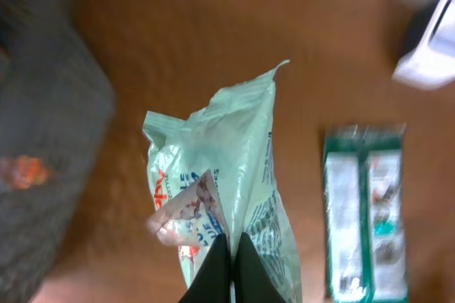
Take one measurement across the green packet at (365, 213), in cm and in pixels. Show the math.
True size ≈ 12.5 cm
Edge pixels: (326, 215), (400, 213)
Apparent size = √((400 - 326)² + (215 - 213)²) = 74 px
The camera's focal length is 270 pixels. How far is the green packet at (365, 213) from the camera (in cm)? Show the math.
Depth = focal length × true size / apparent size = 270 × 12.5 / 74 = 45.6 cm
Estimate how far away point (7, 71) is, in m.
0.370
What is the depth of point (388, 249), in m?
0.456
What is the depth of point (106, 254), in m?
0.418
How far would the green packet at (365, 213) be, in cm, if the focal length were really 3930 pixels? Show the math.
Depth = focal length × true size / apparent size = 3930 × 12.5 / 74 = 663.9 cm
